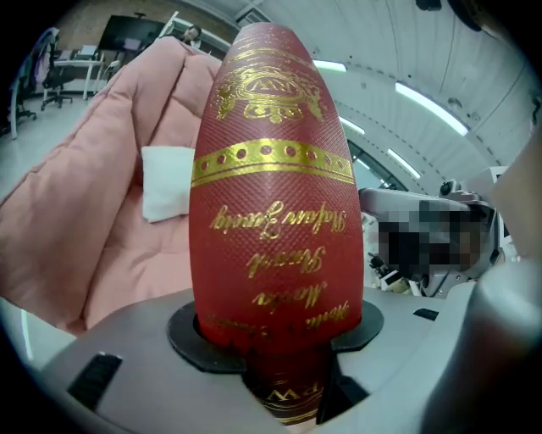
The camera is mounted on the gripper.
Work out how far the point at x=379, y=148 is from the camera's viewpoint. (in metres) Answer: Approximately 3.654 m.
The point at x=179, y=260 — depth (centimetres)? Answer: Roughly 23.6 cm.
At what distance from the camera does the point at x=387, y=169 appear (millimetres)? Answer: Close to 3800 mm.
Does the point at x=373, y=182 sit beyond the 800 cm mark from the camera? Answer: no
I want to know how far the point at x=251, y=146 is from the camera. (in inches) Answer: It's roughly 1.8 in from the lens.
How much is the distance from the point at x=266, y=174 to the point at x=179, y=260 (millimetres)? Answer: Best guess: 301 mm.
